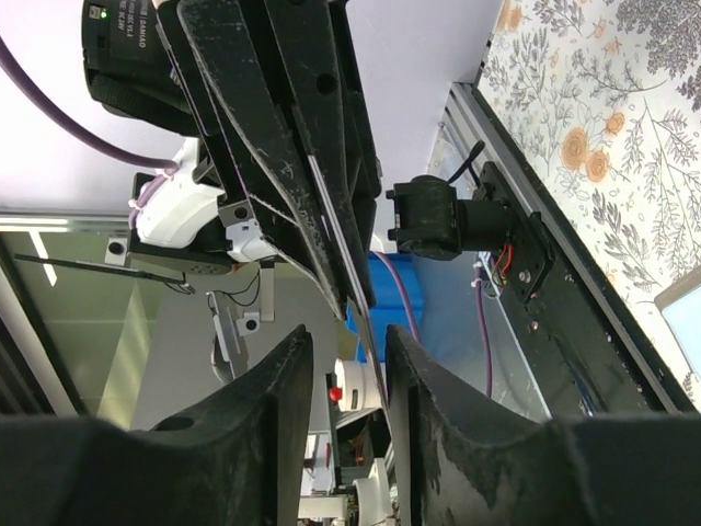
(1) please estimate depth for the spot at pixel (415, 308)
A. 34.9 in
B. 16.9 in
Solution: A. 34.9 in
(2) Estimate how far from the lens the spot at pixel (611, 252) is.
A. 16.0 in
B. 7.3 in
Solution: A. 16.0 in
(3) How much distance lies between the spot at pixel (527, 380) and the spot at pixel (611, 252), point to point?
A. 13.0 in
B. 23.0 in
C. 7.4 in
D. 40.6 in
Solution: C. 7.4 in
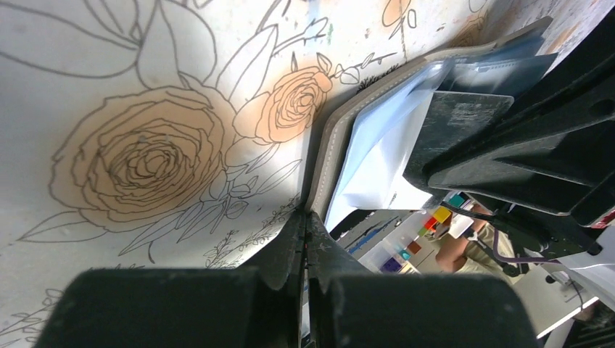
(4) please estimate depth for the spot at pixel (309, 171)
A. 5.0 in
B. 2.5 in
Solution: A. 5.0 in
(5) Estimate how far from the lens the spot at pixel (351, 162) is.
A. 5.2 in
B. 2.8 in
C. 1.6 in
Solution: A. 5.2 in
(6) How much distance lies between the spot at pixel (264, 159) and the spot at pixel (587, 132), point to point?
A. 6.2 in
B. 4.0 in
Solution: A. 6.2 in
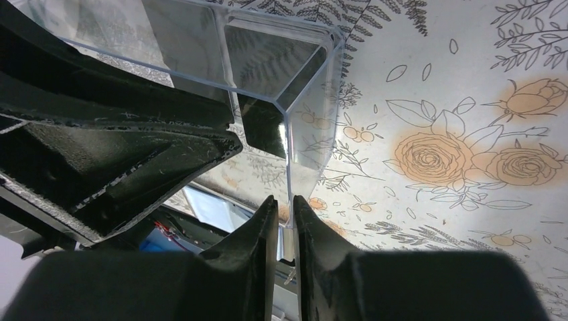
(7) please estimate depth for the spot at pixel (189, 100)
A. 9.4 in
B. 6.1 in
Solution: B. 6.1 in
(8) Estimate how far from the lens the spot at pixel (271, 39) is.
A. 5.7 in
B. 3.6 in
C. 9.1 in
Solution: A. 5.7 in
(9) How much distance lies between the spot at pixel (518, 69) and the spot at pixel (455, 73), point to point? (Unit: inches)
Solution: 0.9 in
